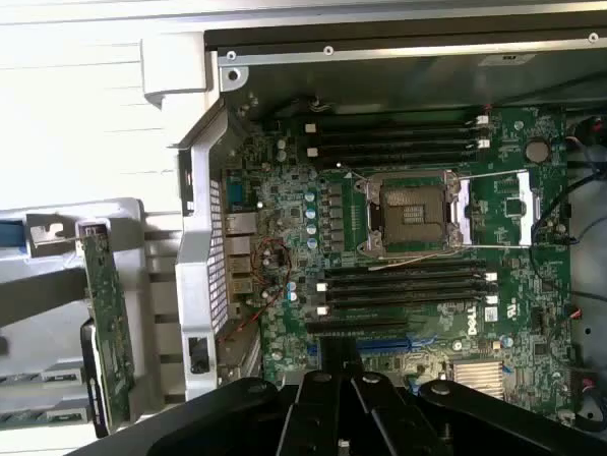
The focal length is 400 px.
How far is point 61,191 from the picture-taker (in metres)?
0.38

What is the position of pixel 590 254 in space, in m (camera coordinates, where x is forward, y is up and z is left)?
(0.373, -0.026, -0.272)

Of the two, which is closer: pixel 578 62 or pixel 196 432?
pixel 196 432

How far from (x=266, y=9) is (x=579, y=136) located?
0.31 metres

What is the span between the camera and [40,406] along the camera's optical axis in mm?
365

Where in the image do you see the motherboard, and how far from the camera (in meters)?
(410, 296), 0.360 meters

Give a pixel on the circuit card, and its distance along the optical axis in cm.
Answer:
[109,316], 32.1 cm

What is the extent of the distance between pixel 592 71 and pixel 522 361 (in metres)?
0.25

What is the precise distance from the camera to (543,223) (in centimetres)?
35.8

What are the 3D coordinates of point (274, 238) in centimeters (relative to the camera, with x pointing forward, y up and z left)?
(36.0, -1.0, 2.6)

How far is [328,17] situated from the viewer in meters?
0.37

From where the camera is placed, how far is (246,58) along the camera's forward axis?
210 mm

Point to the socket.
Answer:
[417, 209]

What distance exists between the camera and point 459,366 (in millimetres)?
357

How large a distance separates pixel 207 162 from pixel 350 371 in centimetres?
14.9

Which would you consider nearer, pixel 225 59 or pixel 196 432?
pixel 196 432

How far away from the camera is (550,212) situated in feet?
1.17

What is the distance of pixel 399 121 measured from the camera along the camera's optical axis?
0.36 meters

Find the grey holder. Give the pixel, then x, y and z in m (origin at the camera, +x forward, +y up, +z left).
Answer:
(42, 284), at (0.316, -0.045, 0.208)

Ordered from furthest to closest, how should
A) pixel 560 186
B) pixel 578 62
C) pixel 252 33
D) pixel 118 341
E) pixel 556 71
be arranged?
pixel 560 186 → pixel 118 341 → pixel 556 71 → pixel 578 62 → pixel 252 33

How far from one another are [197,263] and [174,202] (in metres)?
0.18
